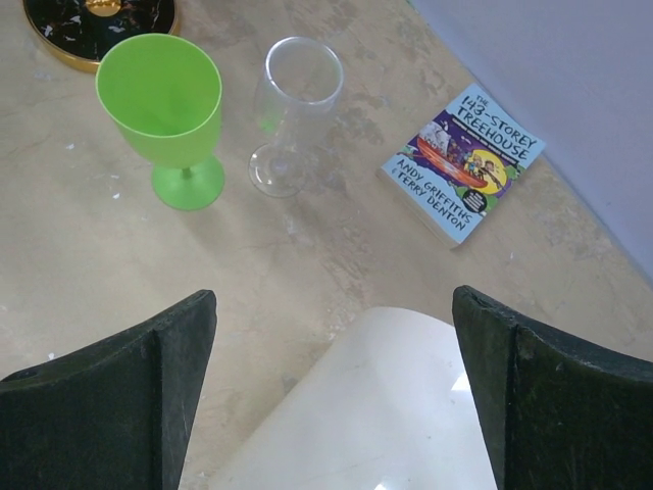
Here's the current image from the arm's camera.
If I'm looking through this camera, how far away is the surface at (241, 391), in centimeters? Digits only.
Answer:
40.0
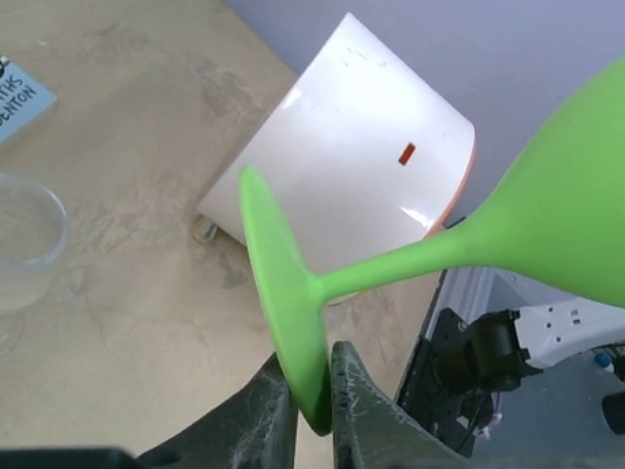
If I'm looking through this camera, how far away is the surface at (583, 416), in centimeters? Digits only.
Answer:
85.2
